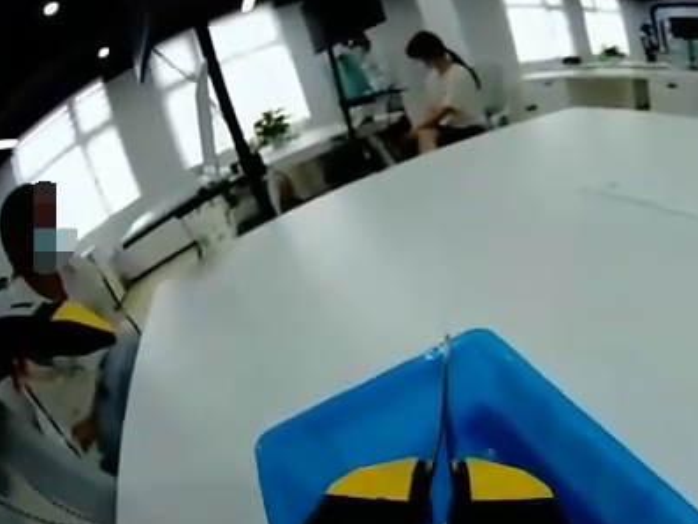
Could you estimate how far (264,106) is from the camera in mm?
3804

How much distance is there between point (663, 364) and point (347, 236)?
396mm

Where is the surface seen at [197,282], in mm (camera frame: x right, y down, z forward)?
(-243, 29, 559)

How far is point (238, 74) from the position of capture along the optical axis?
11.870 feet

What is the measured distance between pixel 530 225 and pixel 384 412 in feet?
0.889

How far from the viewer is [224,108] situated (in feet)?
2.539

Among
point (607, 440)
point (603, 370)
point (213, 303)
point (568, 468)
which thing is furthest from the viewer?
point (213, 303)

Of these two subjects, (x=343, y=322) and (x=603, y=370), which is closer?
(x=603, y=370)

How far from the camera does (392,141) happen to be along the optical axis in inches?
87.25

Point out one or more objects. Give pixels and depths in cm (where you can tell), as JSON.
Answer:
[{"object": "tweezers", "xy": [443, 391]}, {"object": "blue container", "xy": [589, 487], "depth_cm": 9.9}]

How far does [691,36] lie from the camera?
7.878 ft

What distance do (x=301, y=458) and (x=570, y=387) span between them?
0.146m

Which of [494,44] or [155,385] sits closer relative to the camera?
[155,385]

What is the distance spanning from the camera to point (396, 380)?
16.3 cm

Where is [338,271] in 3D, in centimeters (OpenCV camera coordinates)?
(-1.2, 1.0, 40.5)

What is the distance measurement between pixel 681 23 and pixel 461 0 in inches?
113.93

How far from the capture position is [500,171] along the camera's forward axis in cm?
52.9

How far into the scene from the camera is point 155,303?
1.829 ft
